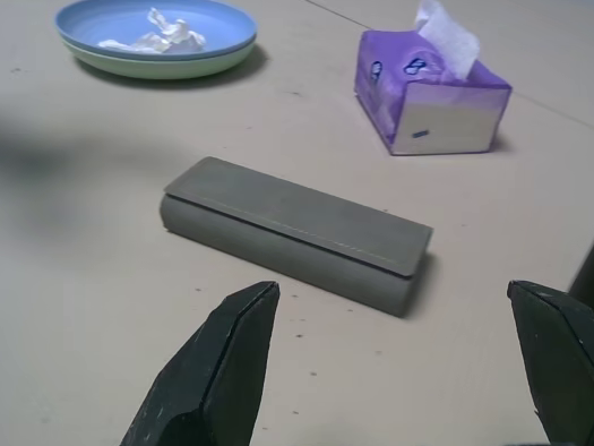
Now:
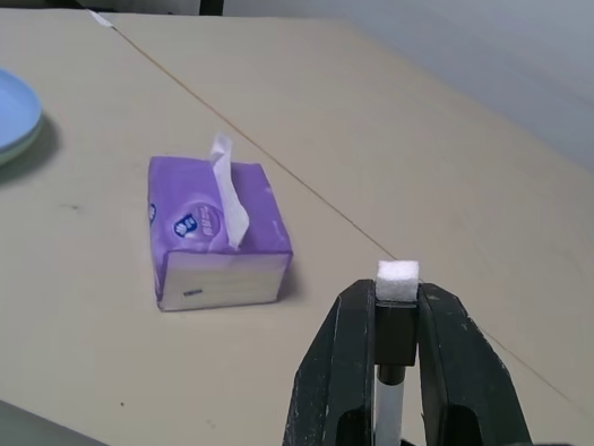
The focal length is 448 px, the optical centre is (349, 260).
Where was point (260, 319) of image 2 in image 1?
[479, 164]
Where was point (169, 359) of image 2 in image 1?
[411, 185]
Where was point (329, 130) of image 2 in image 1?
[486, 41]
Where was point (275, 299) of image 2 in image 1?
[487, 148]
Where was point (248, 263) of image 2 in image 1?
[471, 99]
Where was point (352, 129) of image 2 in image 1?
[507, 40]
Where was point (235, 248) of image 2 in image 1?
[464, 80]
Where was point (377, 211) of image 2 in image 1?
[556, 94]
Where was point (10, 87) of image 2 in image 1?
[224, 17]
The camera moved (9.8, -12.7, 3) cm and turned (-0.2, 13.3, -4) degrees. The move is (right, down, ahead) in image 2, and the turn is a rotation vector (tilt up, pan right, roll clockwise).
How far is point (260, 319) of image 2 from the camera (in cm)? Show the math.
Match in image 1: (479, 164)
Lens distortion: small
With the camera's turn undone = (479, 164) rotated by (0.2, -13.3, 4) degrees = (378, 172)
Disparity in y = 172 − 319 = -147 px
Pixels from centre = 172 − 260 = -88 px
Depth = (focal length × move down − pixels from centre × move ahead) / disparity = (448 × (-12.7) − (-88) × 3) / (-147) = (-5689.6 − (-264)) / (-147) = -5425.6 / (-147) = 36.9 cm
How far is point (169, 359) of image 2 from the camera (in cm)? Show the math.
Match in image 1: (411, 185)
Lens distortion: small
With the camera's turn undone = (411, 185) rotated by (0.2, -13.3, 4) degrees = (312, 185)
Disparity in y = 185 − 359 = -174 px
Pixels from centre = 185 − 260 = -75 px
Depth = (focal length × move down − pixels from centre × move ahead) / disparity = (448 × (-12.7) − (-75) × 3) / (-174) = (-5689.6 − (-225)) / (-174) = -5464.6 / (-174) = 31.4 cm
